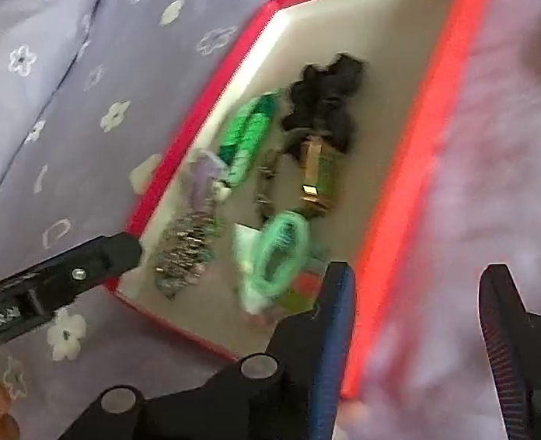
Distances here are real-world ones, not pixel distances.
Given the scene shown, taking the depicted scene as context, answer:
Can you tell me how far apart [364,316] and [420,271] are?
0.107 ft

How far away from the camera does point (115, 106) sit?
51.8cm

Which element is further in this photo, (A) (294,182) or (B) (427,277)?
(A) (294,182)

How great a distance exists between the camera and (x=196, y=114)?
373mm

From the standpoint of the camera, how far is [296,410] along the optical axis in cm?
8.0

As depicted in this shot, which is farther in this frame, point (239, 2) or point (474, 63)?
point (239, 2)

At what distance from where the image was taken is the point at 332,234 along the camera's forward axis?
0.244 meters

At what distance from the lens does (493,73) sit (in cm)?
22.9

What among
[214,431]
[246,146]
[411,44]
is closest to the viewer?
[214,431]

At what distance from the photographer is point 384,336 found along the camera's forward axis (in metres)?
0.193

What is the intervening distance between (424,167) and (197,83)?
0.902 feet

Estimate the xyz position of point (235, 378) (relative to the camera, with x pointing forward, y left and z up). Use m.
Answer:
(0.085, 0.008, -0.029)

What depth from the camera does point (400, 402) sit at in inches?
6.85

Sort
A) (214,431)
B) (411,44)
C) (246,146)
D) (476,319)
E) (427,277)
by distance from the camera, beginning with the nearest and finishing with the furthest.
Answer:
1. (214,431)
2. (476,319)
3. (427,277)
4. (411,44)
5. (246,146)

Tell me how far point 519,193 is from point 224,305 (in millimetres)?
169

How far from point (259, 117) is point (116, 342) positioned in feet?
0.595

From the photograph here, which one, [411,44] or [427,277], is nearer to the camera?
[427,277]

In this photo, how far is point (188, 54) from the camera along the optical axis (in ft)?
1.554

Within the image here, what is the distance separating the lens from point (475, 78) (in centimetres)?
23.5

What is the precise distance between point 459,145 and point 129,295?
0.798 ft

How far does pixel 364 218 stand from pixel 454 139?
0.060m

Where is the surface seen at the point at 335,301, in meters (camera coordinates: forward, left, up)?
(0.106, -0.014, -0.018)

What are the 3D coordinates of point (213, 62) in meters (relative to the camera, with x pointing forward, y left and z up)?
(0.432, 0.058, 0.143)
